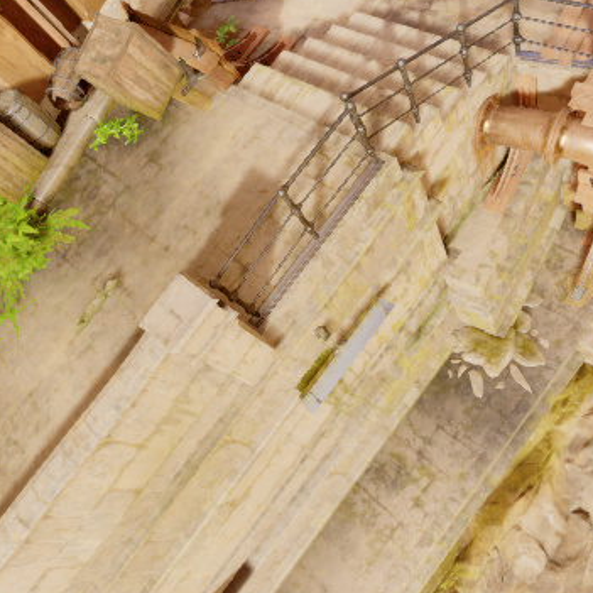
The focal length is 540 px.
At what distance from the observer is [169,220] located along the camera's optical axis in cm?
708

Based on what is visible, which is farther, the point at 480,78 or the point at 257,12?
the point at 257,12

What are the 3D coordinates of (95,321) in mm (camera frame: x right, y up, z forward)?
(-2539, -333, 6922)

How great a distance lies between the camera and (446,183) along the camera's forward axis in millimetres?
7602

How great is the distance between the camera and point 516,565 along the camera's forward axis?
360 inches

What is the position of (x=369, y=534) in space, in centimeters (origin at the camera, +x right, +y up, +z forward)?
(123, -401, 893)

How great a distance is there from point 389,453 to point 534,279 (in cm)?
395

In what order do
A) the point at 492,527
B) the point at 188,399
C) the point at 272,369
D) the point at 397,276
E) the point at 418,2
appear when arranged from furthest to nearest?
the point at 492,527
the point at 418,2
the point at 397,276
the point at 272,369
the point at 188,399

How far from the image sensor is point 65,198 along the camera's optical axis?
810cm

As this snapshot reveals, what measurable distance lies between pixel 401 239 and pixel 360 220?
91 centimetres

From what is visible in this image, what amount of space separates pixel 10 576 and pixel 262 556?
4209 mm

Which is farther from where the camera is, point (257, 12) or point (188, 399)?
point (257, 12)

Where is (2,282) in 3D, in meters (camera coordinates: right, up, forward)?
(-4.20, 0.18, 7.87)

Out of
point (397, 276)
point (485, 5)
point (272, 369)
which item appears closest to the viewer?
point (272, 369)

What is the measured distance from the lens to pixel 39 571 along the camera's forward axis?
5.17 metres

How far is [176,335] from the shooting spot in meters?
4.80

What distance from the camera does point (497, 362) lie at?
8979 millimetres

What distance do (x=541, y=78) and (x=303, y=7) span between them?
4298 millimetres

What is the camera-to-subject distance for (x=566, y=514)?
30.0ft

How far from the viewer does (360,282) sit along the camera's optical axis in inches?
262

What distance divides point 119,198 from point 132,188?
0.79ft

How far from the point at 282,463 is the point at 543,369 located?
4.59 m

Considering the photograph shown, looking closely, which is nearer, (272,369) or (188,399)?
(188,399)
